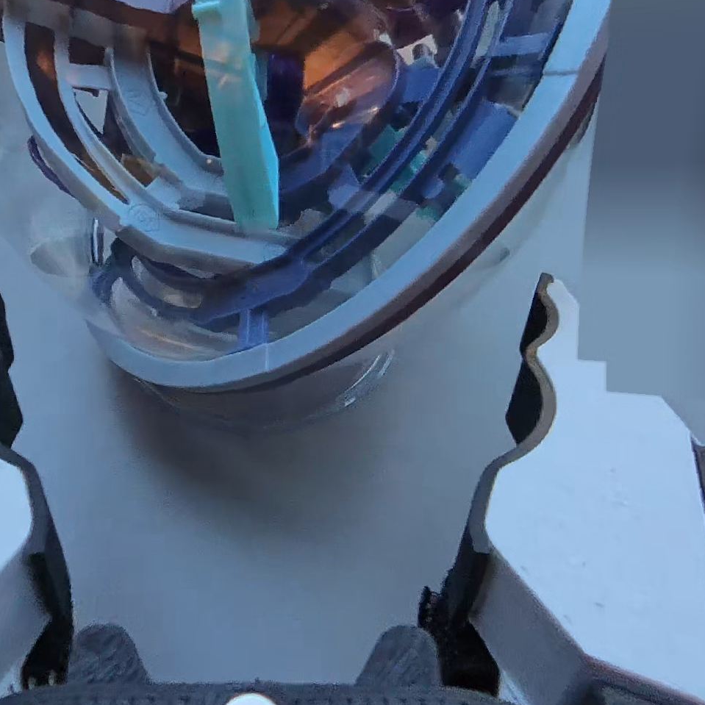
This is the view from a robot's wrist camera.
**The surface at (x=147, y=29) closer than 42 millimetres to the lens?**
no

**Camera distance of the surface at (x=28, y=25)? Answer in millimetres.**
approximately 91 millimetres

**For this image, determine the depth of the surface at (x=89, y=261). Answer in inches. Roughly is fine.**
approximately 4 inches

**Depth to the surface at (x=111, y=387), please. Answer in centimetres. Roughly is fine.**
approximately 19 centimetres

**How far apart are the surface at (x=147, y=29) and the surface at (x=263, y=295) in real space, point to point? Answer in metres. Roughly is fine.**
approximately 0.05 metres

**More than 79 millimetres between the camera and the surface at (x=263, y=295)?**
yes

